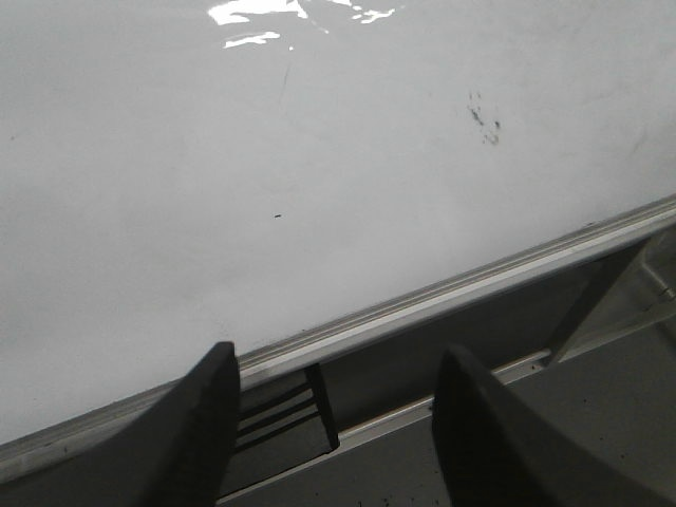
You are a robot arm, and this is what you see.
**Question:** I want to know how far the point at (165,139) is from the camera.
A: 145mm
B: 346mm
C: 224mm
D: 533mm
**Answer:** C

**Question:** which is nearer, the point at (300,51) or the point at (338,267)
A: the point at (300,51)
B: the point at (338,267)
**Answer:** A

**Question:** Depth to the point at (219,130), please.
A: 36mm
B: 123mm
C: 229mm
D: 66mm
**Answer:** C

